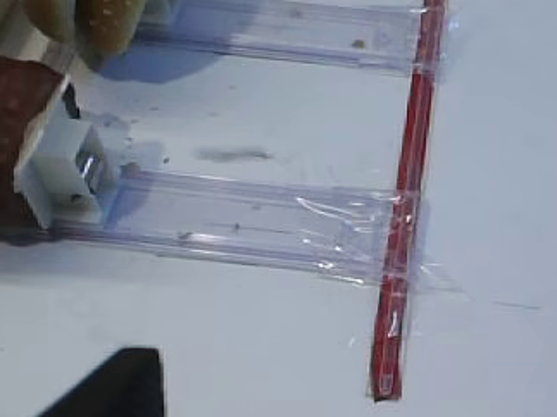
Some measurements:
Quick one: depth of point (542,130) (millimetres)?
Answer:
354 millimetres or so.
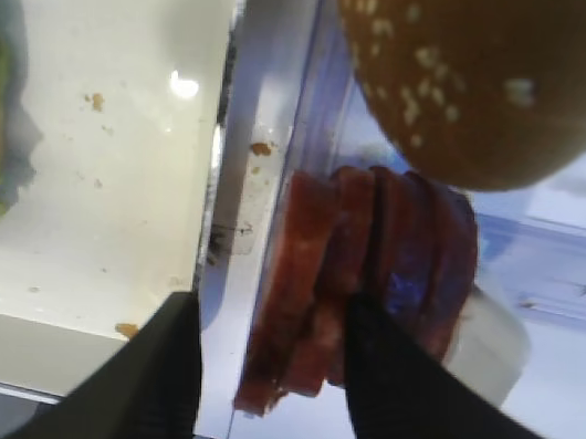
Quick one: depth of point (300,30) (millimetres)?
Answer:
153 millimetres or so.
